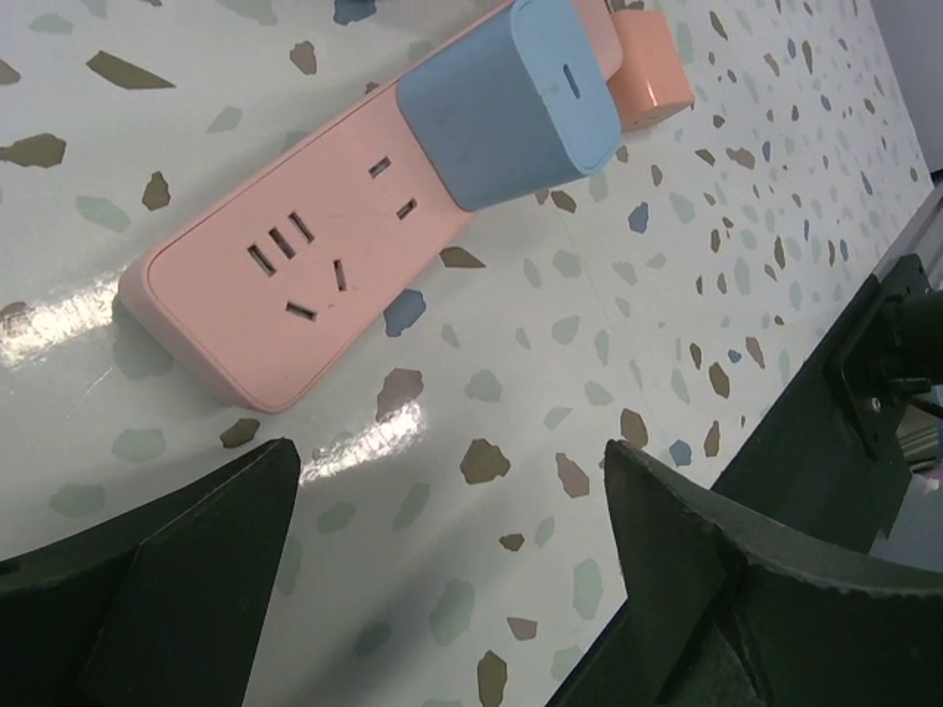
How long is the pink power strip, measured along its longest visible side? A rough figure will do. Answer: approximately 83 millimetres
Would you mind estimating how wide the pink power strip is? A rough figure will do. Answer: approximately 42 millimetres
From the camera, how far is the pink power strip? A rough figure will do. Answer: approximately 126 millimetres
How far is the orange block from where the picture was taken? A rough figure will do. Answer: approximately 229 millimetres
